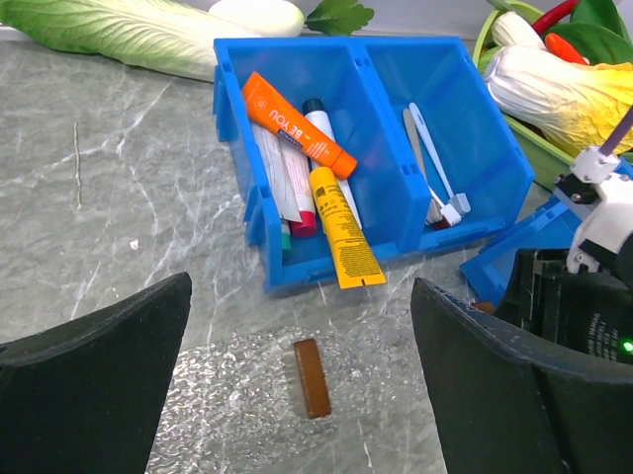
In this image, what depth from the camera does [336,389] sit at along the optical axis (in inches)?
15.27

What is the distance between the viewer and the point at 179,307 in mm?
138

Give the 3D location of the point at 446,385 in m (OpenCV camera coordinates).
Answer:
(0.037, 0.041, 0.107)

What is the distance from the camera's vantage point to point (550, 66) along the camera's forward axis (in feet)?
1.454

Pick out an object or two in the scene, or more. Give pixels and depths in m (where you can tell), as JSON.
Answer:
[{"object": "yellow toothpaste tube", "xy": [341, 229], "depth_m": 0.380}, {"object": "double blue bin", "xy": [247, 212], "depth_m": 0.365}, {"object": "clear tray", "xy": [224, 401]}]

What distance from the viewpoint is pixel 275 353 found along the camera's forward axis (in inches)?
15.17

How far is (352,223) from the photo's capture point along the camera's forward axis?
1.271 ft

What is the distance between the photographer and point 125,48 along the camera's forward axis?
0.426m

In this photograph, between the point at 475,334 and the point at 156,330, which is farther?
the point at 156,330

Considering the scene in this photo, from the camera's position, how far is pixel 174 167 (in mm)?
433

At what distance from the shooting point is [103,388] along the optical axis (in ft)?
0.292

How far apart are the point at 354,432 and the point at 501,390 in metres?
0.341

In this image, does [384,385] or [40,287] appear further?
[384,385]

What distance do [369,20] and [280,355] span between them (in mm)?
514

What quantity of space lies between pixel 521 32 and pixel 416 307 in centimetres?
58.5

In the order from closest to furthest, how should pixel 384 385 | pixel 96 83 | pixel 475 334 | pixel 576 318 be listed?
pixel 475 334
pixel 576 318
pixel 384 385
pixel 96 83

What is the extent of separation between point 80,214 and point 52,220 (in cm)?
2.5

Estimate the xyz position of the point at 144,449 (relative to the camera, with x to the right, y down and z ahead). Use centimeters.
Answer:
(-4.9, 6.1, 11.1)
